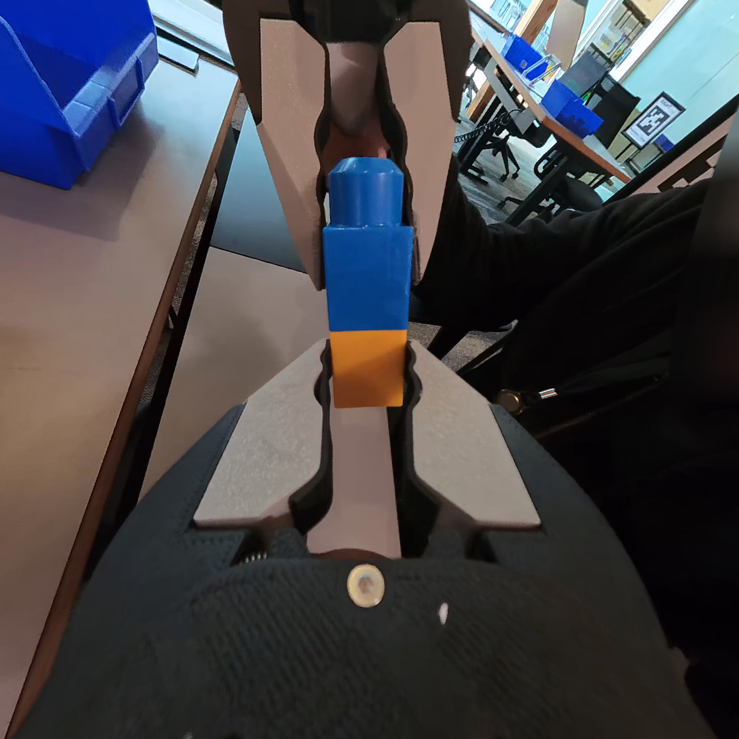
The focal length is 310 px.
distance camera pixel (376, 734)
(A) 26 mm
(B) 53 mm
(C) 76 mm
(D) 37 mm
D
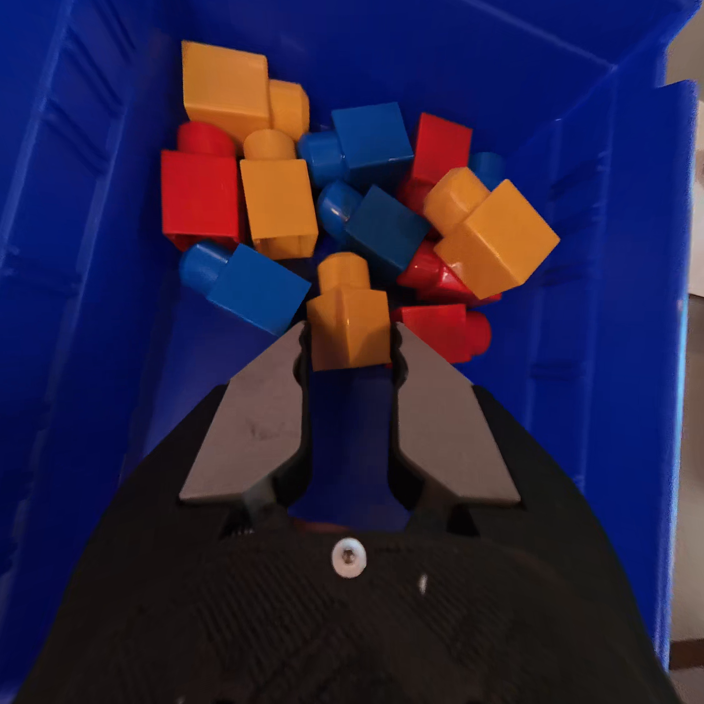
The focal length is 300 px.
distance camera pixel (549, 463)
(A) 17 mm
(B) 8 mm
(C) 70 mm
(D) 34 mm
C
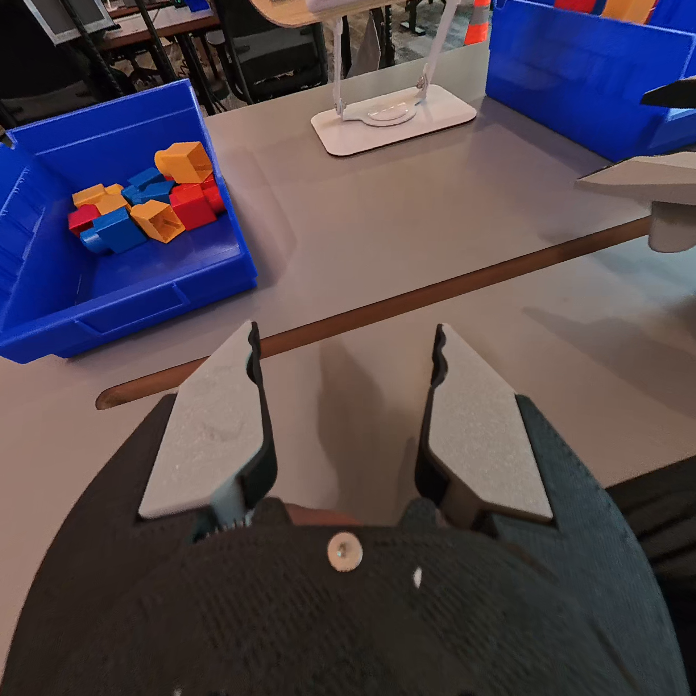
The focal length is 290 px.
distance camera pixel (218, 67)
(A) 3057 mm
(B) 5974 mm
A
